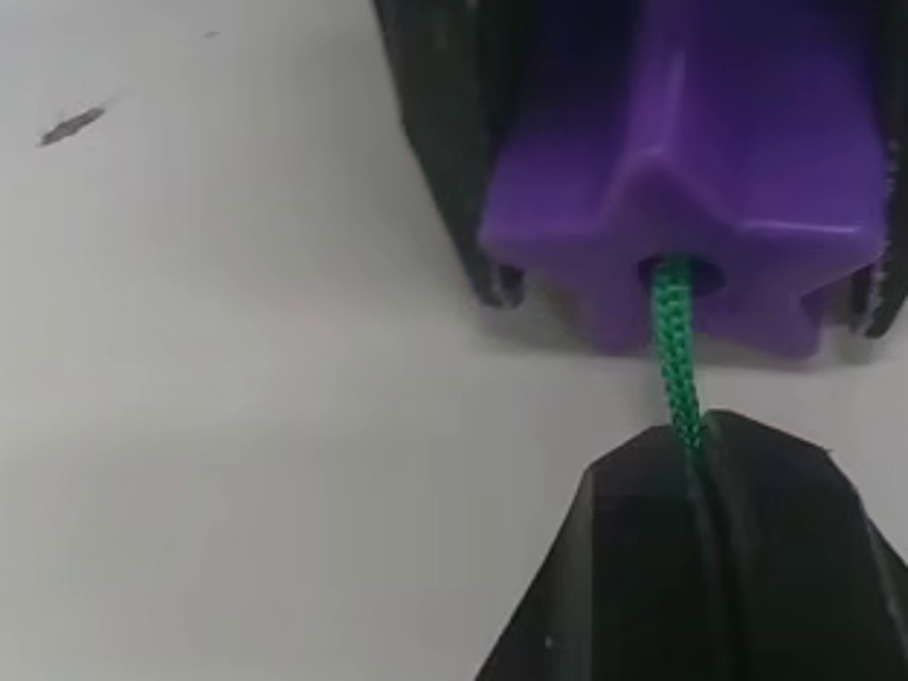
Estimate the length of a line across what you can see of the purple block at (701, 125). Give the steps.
Real span: about 3.1 cm
Edge pixels: (530, 75), (883, 178)
Span in pixels = sqrt((883 - 530)^2 + (178 - 75)^2) = 368 px
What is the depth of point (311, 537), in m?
0.102
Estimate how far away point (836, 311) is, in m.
0.107
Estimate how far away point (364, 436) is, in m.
0.106
